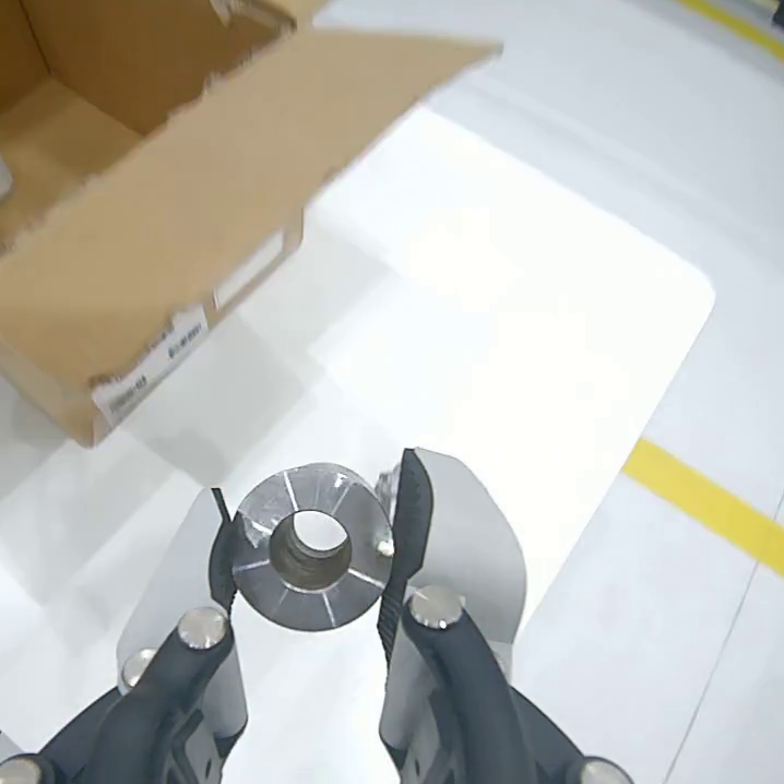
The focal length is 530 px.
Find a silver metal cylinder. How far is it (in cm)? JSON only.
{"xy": [349, 575], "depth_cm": 11.1}
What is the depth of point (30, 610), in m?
0.338
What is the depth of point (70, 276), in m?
0.222
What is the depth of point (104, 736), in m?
0.072
